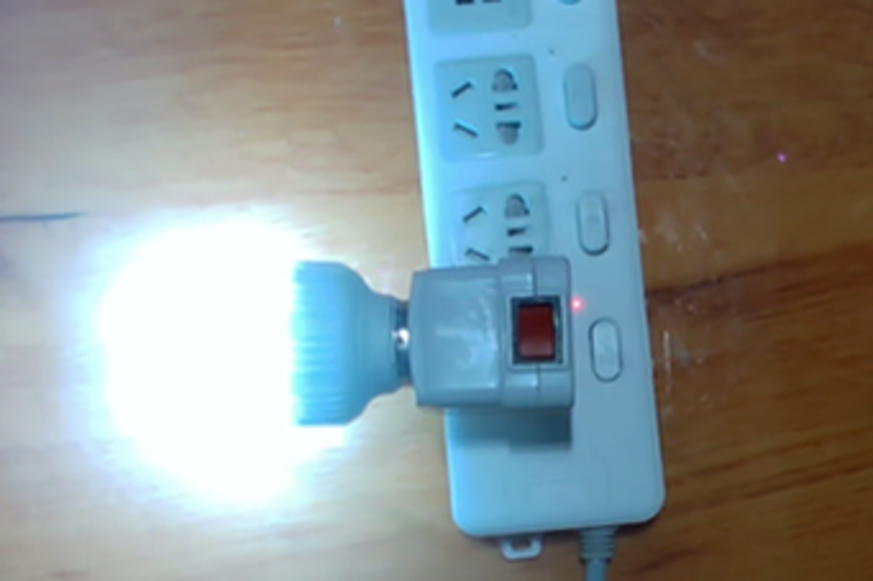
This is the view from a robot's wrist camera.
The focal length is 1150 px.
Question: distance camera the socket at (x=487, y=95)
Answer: 38.1 centimetres.

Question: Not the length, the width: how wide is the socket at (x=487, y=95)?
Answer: 3.3 centimetres.

